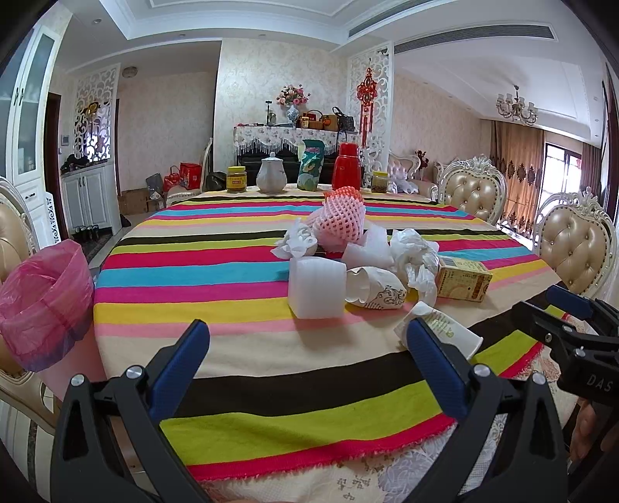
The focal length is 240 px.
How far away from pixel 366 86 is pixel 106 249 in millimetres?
3639

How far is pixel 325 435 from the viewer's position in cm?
13.7

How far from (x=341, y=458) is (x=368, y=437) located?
0.092 feet

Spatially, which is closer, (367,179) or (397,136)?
(367,179)

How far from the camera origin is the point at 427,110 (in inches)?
126.73

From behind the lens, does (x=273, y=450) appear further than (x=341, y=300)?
No

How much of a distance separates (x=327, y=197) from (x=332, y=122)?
2.711m

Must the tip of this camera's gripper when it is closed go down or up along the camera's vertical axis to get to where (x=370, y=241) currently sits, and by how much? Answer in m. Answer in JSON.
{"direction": "up", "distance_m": 0.052}

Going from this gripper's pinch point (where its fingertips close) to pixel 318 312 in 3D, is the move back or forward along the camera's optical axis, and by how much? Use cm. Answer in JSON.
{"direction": "forward", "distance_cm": 9.8}

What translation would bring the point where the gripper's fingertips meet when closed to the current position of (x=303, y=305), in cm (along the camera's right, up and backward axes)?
(-0.4, -1.4, -9.3)

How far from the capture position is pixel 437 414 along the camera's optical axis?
0.478 feet

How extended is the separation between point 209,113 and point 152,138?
3.368 feet

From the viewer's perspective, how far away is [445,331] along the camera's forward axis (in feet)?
0.622

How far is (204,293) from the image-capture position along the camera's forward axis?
296 millimetres

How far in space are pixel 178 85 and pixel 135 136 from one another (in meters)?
1.084

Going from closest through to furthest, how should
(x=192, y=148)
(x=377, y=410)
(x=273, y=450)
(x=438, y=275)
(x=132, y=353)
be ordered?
(x=273, y=450) → (x=377, y=410) → (x=132, y=353) → (x=438, y=275) → (x=192, y=148)

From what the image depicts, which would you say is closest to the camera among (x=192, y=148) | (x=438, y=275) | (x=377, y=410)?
(x=377, y=410)

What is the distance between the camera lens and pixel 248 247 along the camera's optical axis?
44.4 cm

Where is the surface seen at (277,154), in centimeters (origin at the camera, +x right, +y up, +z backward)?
(-34.5, 111.9, -248.9)

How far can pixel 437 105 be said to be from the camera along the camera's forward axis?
3.230 m

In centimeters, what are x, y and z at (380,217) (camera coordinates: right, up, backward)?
(21.9, 11.2, -69.9)

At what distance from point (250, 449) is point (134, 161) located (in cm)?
436.6

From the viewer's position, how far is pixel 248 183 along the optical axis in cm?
231.3

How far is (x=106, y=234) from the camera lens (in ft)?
7.653

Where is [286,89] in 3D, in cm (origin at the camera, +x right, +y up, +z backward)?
(-27.3, 197.9, -236.3)

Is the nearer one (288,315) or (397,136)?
(288,315)

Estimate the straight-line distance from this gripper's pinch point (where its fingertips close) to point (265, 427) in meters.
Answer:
0.097
